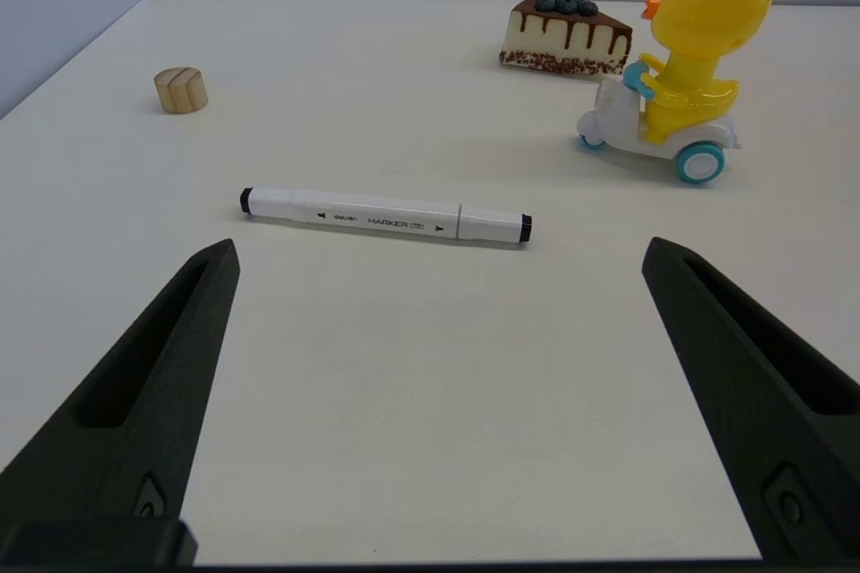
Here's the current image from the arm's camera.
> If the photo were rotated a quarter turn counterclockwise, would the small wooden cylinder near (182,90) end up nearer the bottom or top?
bottom
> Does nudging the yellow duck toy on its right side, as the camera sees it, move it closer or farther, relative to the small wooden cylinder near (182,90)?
closer
